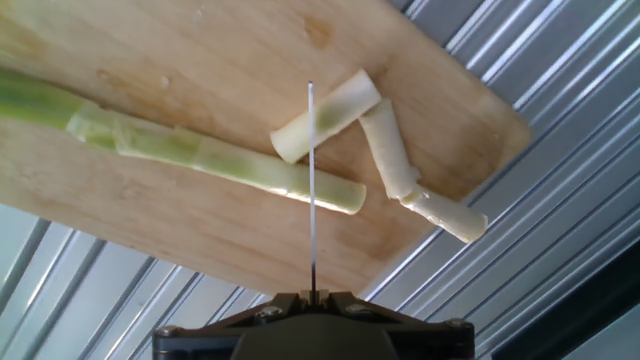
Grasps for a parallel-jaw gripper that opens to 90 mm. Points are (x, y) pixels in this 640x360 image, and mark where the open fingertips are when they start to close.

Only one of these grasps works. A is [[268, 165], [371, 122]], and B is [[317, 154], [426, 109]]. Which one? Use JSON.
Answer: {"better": "A", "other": "finger_hits_object"}

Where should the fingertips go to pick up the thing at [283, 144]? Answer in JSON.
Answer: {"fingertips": [[262, 162], [374, 122]]}

